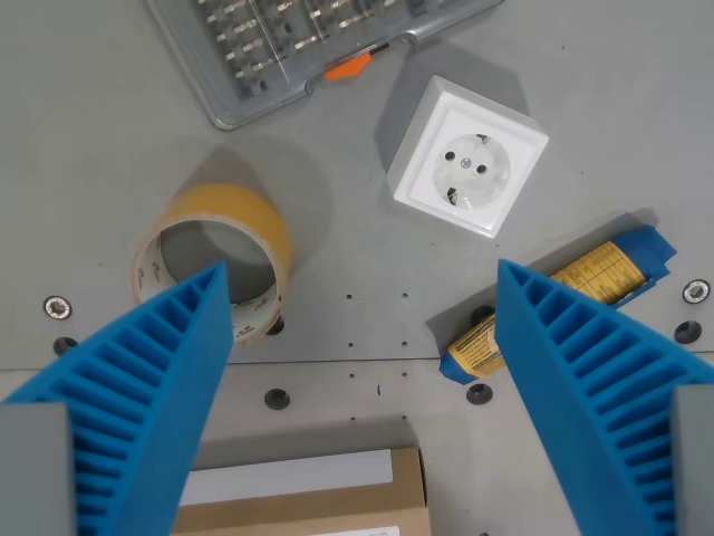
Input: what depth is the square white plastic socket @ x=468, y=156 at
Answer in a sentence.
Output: It's 0.362 m away.
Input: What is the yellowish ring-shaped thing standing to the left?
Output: A roll of tape
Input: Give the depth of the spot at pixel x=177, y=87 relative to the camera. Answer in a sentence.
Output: The depth is 0.375 m.
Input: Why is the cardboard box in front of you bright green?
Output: The cardboard box isn't green; it's brown with white areas.
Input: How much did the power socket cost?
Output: I can't tell its price from the photo.
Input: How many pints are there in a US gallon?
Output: Eight pints
